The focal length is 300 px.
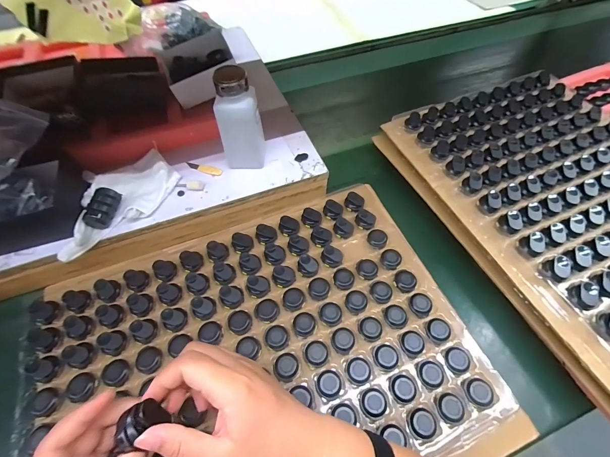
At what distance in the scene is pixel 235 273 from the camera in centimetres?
41.6

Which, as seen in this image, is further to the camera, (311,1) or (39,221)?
(311,1)

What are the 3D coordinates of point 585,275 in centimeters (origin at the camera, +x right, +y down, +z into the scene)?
(33.6, 5.7, 36.0)

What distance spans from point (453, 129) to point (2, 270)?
2.198 ft

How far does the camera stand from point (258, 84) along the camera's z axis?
0.534 metres

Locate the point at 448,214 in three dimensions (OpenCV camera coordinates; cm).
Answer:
(21.9, -2.2, 45.9)

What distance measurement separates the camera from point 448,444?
30.9 cm

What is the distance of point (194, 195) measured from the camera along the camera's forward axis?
424 mm

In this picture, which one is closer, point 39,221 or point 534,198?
point 39,221

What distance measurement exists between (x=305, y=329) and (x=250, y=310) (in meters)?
0.076

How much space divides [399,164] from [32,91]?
1.906 ft

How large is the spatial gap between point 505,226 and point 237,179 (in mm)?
376

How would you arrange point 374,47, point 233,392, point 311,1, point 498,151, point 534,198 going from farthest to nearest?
point 311,1 → point 374,47 → point 498,151 → point 534,198 → point 233,392

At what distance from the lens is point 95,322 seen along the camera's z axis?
37.7 cm

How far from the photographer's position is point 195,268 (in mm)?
422

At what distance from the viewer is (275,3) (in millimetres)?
826

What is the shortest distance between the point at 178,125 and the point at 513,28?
97.8cm

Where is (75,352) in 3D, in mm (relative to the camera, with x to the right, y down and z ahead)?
(-271, 146, 353)

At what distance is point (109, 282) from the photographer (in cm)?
40.3

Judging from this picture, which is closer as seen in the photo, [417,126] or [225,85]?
[225,85]

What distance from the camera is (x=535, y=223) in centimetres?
40.2

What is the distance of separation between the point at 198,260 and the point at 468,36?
924 millimetres

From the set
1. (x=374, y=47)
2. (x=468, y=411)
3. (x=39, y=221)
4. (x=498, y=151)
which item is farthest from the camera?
(x=374, y=47)
